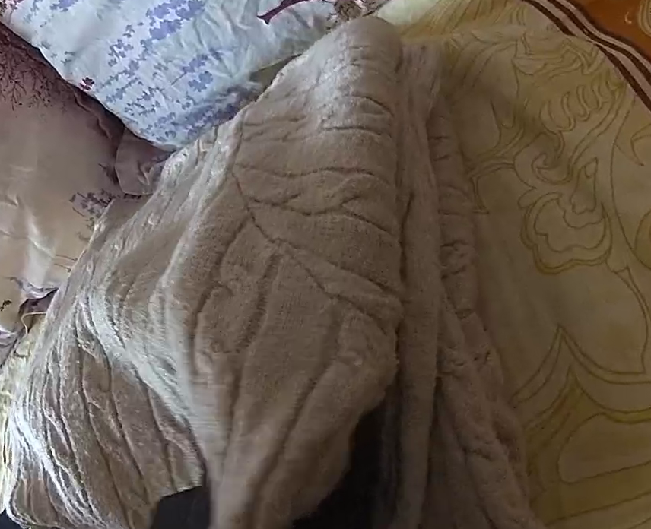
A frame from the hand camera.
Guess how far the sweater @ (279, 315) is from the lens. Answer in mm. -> ~99 millimetres.
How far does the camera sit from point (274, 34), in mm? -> ~245 millimetres.
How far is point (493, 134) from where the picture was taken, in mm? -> ~169 millimetres.
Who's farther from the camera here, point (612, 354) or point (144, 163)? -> Point (144, 163).
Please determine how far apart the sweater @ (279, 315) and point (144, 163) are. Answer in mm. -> ~296 millimetres.
